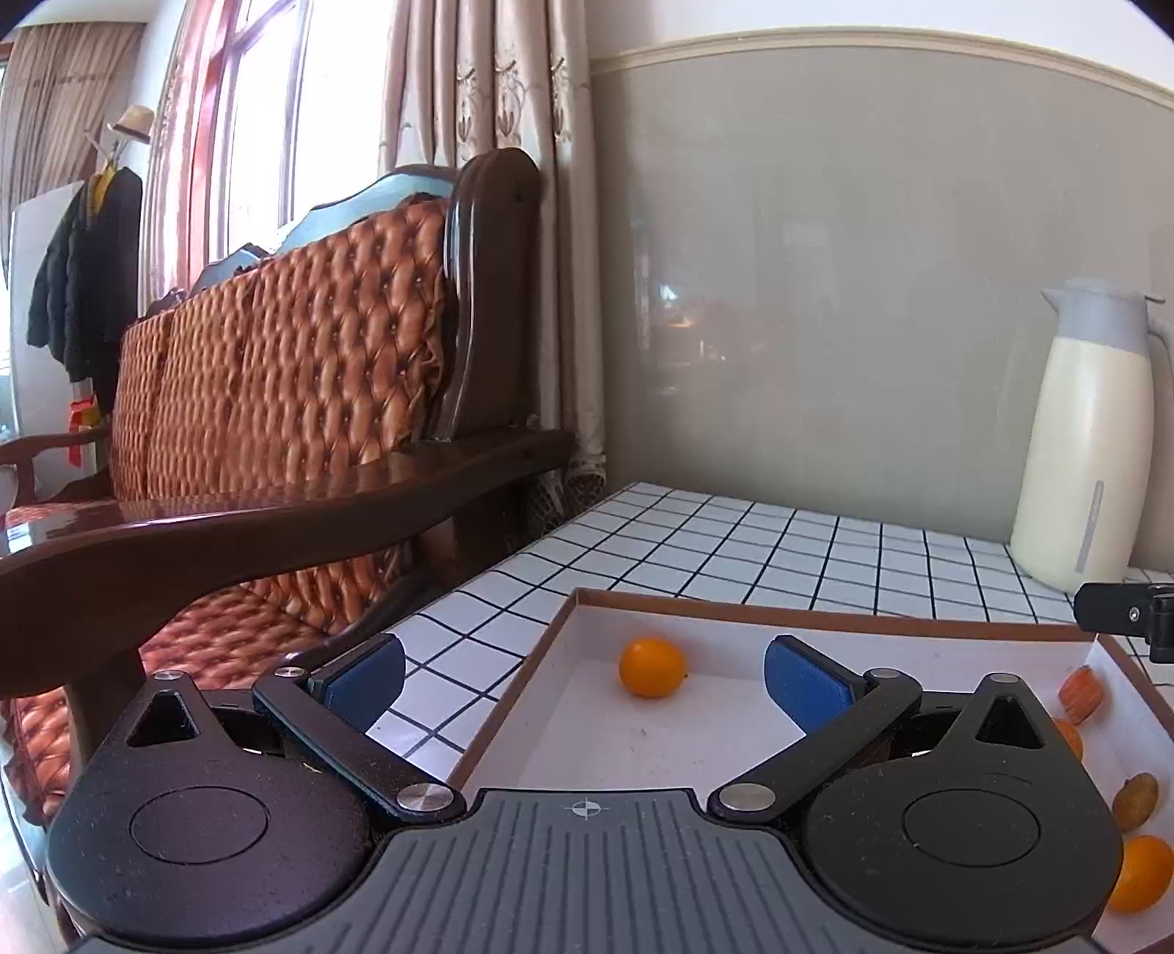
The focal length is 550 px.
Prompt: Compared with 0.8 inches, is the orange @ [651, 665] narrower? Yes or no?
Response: no

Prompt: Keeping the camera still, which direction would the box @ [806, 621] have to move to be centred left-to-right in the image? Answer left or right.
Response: left

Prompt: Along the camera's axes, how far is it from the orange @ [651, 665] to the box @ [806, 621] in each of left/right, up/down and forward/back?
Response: right: 3.2 inches, then up: 0.8 inches, then back: 0.0 inches

